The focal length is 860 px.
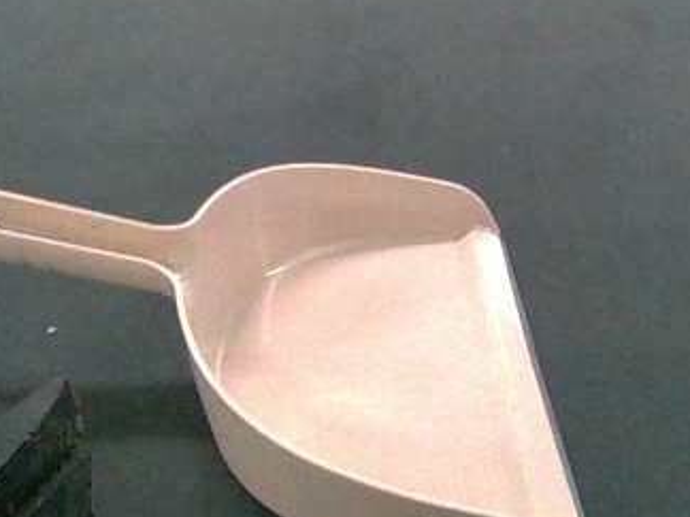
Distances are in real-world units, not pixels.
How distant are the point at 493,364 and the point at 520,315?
0.130ft

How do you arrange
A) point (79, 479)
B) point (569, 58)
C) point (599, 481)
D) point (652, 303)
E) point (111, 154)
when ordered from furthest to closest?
1. point (569, 58)
2. point (111, 154)
3. point (652, 303)
4. point (599, 481)
5. point (79, 479)

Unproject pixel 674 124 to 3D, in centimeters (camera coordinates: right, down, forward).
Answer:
(24.8, -10.2, 62.3)

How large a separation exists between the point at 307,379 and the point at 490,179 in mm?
228

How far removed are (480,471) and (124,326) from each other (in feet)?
0.601

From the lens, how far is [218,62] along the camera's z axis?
0.732 m

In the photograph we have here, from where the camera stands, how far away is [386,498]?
29.0 centimetres

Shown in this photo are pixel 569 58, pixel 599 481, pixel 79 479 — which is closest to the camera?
pixel 79 479

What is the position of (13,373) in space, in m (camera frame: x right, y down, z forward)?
(-0.146, 0.050, 0.387)

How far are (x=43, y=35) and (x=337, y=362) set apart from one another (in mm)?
556

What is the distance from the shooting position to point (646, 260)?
1.547 ft

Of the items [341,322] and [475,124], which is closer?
[341,322]

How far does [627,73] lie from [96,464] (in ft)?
1.803

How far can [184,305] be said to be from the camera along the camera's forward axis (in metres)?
0.358

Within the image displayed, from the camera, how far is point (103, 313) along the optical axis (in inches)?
16.69

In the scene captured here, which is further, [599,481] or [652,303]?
[652,303]

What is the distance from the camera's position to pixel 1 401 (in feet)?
1.216

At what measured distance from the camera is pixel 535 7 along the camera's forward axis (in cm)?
86.5

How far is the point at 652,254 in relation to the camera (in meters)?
0.475

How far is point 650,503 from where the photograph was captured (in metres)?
0.334

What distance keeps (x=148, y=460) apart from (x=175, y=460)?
0.036 feet

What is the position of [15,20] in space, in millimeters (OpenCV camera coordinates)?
(-325, -238, 839)

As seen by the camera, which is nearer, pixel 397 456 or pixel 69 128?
pixel 397 456
